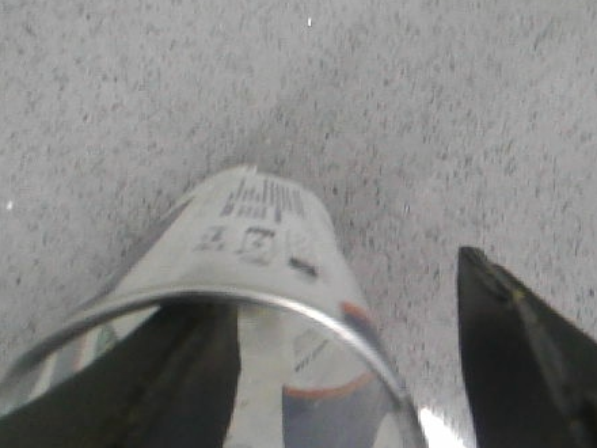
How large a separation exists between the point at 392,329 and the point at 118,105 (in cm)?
17.4

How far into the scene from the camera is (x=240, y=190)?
0.28m

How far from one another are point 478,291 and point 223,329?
0.04 meters

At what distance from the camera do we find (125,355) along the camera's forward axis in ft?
0.31

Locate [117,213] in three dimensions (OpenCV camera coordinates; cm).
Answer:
(-8.6, -0.5, 32.5)

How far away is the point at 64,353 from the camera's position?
154 millimetres

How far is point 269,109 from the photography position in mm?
341

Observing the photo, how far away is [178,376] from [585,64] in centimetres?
33.4

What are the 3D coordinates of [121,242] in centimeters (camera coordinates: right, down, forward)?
(-8.2, 0.8, 32.1)

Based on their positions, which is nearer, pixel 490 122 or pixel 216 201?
pixel 216 201

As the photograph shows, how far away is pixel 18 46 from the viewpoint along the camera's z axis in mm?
344

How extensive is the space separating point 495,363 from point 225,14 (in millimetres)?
291

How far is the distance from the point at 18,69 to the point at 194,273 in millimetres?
262

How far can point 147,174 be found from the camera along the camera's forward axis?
1.082ft

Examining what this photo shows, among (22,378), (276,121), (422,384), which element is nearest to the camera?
(22,378)

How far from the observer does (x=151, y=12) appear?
0.35 m

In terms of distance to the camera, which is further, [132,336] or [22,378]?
[22,378]

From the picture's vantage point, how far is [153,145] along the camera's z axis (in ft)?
1.09

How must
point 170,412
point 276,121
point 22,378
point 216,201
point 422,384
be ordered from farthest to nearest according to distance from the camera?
point 276,121
point 422,384
point 216,201
point 22,378
point 170,412

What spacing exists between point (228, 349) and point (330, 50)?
0.26m

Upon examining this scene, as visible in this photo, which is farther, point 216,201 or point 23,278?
point 23,278

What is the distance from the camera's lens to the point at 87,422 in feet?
0.25

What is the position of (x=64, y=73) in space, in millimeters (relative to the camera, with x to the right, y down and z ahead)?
(-118, -76, 341)
